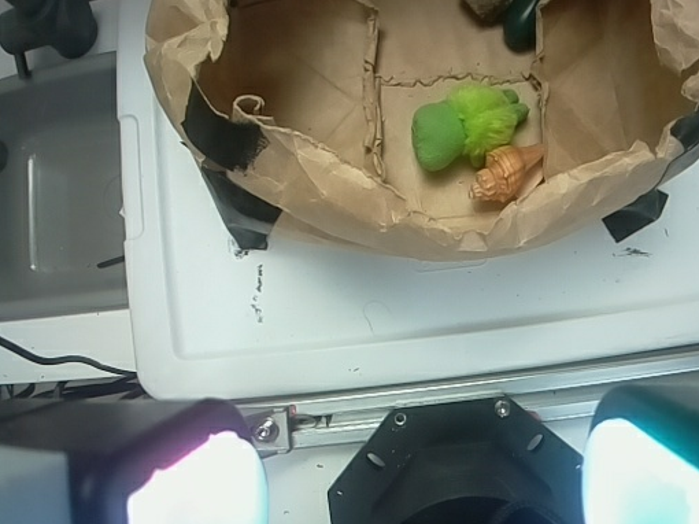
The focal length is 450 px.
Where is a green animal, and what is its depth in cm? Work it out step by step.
Position in the image: (462, 126)
Opposite edges: (451, 92), (484, 157)
Size in pixels = sqrt((484 - 451)^2 + (157 - 92)^2) = 73 px
Actual size: about 4.2 cm
Distance = focal length * actual size / size in pixels = 450 * 4.2 / 73 = 25.9 cm
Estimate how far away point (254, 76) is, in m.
0.287
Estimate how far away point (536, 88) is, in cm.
28.7
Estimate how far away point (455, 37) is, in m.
0.291
